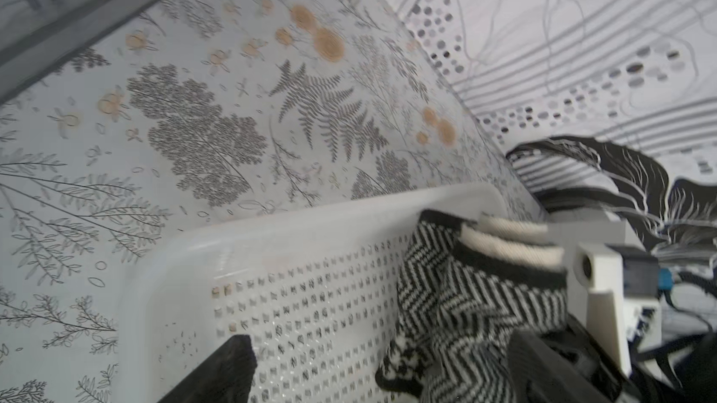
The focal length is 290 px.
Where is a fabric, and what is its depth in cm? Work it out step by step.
Pixel: (406, 362)
Endpoints: (398, 391), (440, 212)
Apparent size = sqrt((440 - 398)^2 + (391 - 212)^2) = 184 px
True size ≈ 17.7 cm
Depth = focal length * true size / apparent size = 290 * 17.7 / 184 = 27.9 cm
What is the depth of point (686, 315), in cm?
65.0
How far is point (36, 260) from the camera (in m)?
0.20
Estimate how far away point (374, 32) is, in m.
0.40
